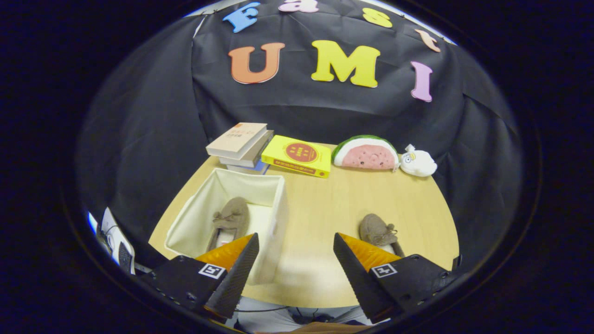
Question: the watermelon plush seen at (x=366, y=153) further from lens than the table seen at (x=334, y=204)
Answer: yep

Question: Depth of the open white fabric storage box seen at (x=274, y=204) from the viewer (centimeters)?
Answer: 27.1

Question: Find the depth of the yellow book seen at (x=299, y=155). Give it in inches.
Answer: 23.1

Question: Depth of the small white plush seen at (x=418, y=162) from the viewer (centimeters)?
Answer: 53.3

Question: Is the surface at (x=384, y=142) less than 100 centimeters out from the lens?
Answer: yep

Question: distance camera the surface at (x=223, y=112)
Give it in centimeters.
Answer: 82.4

